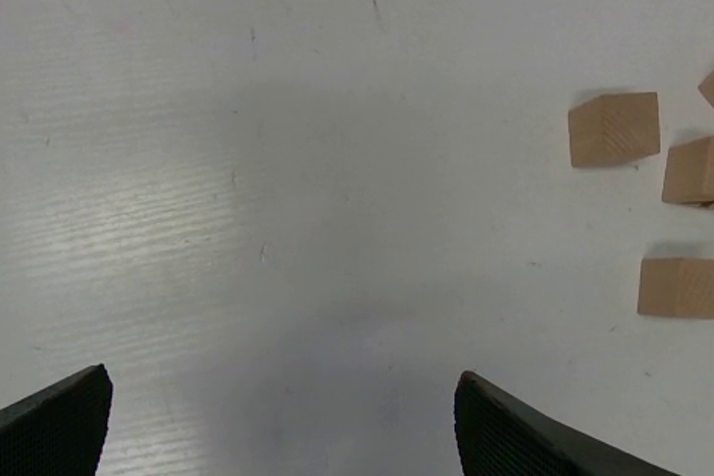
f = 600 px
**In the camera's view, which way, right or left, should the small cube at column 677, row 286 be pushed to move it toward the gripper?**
Left

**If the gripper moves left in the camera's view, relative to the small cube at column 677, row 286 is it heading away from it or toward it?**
Away from it

